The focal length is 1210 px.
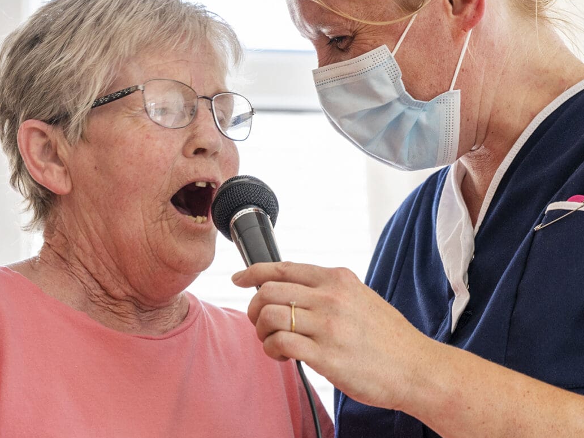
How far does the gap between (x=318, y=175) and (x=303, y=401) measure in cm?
121

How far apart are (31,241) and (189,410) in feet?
3.92

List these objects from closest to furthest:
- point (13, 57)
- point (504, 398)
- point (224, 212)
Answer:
point (504, 398)
point (224, 212)
point (13, 57)

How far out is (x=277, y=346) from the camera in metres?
1.10

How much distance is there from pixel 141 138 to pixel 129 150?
0.07 ft

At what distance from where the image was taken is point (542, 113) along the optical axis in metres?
1.39

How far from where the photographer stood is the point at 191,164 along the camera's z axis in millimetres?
1536

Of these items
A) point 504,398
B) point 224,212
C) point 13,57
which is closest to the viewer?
point 504,398

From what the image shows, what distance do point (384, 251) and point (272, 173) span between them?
1.18 metres

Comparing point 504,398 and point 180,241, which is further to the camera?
point 180,241

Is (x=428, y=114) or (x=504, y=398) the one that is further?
(x=428, y=114)

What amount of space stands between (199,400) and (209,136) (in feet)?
1.11

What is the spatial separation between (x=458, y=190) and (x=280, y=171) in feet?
4.38

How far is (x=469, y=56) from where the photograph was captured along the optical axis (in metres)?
1.39

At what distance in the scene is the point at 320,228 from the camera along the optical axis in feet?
9.26

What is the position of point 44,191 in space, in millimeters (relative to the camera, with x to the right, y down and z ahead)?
(-332, -36, 1624)

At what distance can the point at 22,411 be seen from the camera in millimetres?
1362

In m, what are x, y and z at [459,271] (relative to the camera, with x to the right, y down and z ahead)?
(0.20, 0.06, 1.41)

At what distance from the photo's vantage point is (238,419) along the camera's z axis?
5.14ft

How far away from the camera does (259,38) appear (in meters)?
2.90

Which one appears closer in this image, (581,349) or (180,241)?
(581,349)

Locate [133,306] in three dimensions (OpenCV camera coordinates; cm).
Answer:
(-21, 11, 157)

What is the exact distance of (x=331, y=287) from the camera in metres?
1.11
